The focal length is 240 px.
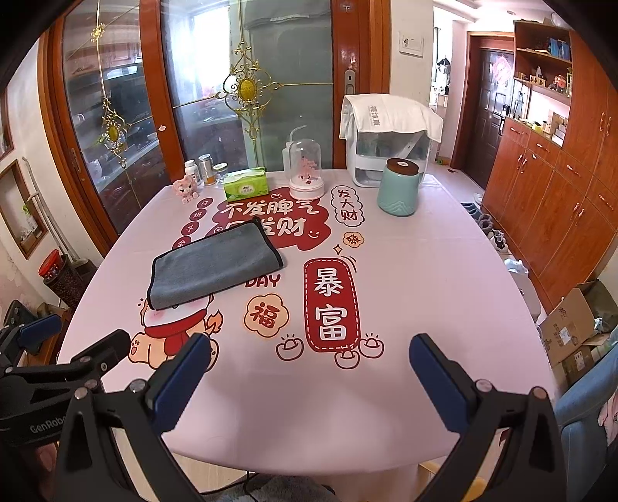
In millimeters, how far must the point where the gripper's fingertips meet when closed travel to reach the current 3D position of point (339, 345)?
259

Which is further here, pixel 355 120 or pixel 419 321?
pixel 355 120

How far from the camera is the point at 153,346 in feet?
1.173

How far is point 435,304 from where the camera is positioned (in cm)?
41.1

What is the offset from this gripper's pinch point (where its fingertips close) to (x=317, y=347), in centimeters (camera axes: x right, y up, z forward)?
(1.0, -9.6, 23.7)

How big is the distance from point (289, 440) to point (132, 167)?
1.223 metres

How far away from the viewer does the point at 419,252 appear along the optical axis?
50.9cm

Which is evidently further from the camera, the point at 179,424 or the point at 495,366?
the point at 495,366

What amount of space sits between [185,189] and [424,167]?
30.91 inches

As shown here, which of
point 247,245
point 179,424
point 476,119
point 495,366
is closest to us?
point 179,424

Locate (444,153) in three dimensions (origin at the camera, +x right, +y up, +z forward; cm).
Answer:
(196.8, 164.6, 278.0)

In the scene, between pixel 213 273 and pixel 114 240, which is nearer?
pixel 213 273

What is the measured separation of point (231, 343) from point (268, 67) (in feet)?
2.722

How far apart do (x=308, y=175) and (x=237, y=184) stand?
0.703ft

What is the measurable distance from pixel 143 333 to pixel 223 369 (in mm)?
199

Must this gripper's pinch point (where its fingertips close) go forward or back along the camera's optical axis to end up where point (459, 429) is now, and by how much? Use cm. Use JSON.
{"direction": "back", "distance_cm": 7.2}

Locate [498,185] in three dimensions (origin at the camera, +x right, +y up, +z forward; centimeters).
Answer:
(172.9, 73.3, 156.7)

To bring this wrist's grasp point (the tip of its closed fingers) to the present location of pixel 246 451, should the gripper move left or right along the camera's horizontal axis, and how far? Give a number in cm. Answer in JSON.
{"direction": "left", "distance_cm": 9.0}

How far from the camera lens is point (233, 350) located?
0.362 m

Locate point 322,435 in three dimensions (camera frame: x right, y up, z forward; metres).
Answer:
(0.017, -0.236, 0.267)

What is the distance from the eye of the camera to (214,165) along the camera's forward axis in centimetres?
77.2

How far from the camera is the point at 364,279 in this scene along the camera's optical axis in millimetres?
461

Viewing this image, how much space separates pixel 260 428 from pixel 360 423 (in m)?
0.143

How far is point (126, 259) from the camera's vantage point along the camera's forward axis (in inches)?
20.92

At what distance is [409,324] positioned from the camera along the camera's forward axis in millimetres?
385

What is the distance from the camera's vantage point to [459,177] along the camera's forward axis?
2.544m

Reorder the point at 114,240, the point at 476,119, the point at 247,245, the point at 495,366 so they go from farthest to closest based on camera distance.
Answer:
the point at 476,119, the point at 114,240, the point at 247,245, the point at 495,366
